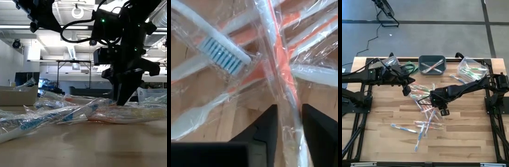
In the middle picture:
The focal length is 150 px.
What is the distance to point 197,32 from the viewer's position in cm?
10.1

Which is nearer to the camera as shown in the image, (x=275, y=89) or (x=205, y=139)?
(x=275, y=89)

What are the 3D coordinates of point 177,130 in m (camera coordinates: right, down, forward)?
(-0.055, 0.033, 0.117)

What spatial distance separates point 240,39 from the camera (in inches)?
4.12

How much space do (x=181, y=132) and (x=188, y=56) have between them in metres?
0.056

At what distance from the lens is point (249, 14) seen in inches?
4.15

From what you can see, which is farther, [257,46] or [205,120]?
[205,120]

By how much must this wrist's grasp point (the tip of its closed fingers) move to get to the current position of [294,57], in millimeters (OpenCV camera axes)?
(2, -38, 3)

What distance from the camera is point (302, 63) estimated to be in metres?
0.111

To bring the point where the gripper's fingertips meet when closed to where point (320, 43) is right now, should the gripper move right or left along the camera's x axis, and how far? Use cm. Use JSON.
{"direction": "right", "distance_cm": 2.3}

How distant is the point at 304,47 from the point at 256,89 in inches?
1.93

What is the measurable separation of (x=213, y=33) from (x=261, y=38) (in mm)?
29

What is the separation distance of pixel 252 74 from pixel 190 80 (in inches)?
2.07

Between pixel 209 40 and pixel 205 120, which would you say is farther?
pixel 205 120

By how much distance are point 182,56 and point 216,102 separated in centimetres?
4.5

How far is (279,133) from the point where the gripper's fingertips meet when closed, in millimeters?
24

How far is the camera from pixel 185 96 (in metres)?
0.126

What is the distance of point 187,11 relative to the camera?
3.93 inches

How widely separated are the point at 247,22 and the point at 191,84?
64mm

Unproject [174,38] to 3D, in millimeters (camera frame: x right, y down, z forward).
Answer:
(-59, -34, 123)

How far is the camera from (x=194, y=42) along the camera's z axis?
0.103m

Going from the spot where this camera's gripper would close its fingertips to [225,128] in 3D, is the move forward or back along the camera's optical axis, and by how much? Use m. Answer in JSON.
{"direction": "forward", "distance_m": 0.022}

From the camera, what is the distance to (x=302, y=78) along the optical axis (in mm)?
111

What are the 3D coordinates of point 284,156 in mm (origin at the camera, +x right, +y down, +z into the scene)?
(25, 61, 123)

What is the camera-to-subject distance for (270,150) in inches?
2.90
